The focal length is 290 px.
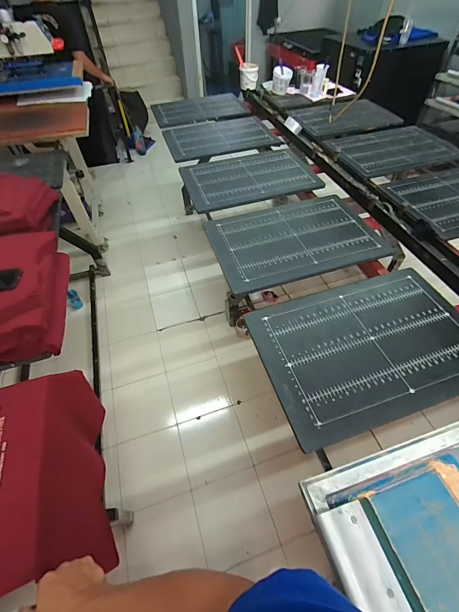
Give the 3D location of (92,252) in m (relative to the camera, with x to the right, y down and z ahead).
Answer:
(-1.022, -0.398, 2.154)

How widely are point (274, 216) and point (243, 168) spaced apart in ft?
1.378

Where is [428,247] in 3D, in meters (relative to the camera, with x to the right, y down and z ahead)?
(0.723, -0.212, 1.044)

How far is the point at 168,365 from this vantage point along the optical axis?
1.785 metres

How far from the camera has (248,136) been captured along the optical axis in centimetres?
171.1

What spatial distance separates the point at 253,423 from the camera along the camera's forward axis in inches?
59.58

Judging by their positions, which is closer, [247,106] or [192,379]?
[192,379]

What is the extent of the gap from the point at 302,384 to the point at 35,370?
5.695 ft

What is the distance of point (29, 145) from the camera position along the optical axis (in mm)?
1771

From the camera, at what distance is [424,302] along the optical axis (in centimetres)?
88.5

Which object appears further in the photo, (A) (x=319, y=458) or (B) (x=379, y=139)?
(B) (x=379, y=139)

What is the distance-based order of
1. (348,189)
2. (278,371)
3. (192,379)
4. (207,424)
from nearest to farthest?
1. (278,371)
2. (348,189)
3. (207,424)
4. (192,379)

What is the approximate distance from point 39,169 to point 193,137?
0.899 m

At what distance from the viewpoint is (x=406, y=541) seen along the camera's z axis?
1.751 feet

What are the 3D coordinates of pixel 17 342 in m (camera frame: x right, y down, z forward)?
(-0.540, 0.094, 0.736)

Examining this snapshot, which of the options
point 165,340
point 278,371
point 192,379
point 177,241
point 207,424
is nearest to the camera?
point 278,371

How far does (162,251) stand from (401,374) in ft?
6.985

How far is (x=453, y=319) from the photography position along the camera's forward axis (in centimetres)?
84.0

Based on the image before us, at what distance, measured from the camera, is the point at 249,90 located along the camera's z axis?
2152mm

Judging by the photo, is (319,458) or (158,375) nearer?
(319,458)

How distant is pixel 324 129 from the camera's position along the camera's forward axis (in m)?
1.850

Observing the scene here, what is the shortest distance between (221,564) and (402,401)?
3.611ft

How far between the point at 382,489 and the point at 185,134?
76.94 inches
